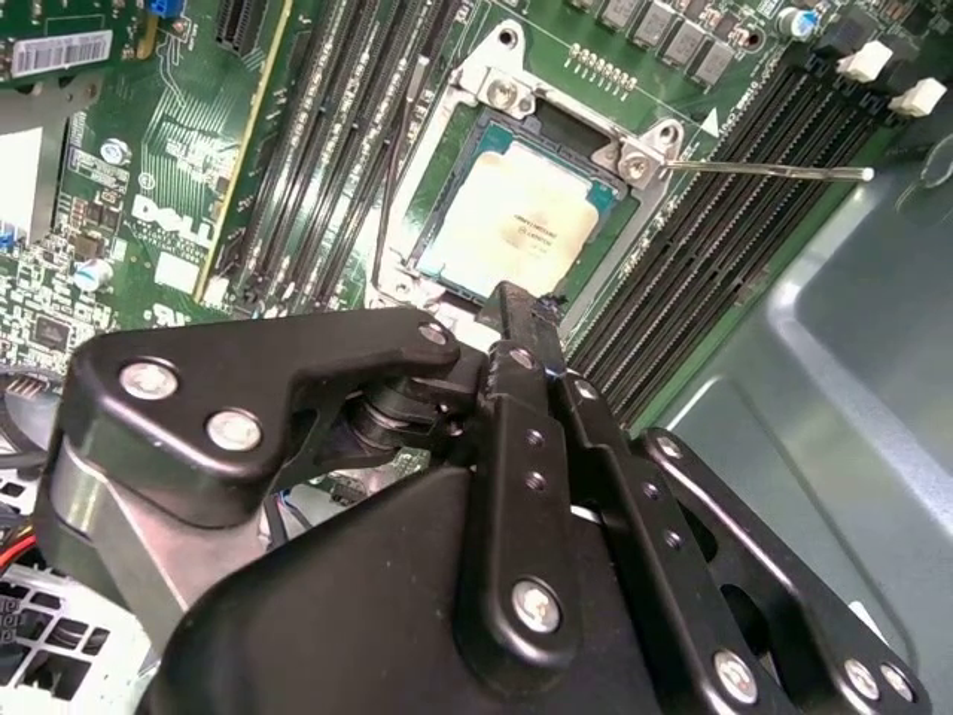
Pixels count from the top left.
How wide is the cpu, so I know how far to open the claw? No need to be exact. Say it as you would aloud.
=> forty-four millimetres
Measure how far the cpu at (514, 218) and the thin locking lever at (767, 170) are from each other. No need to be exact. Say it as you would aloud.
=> seventy-three millimetres
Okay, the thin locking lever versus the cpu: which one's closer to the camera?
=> the thin locking lever
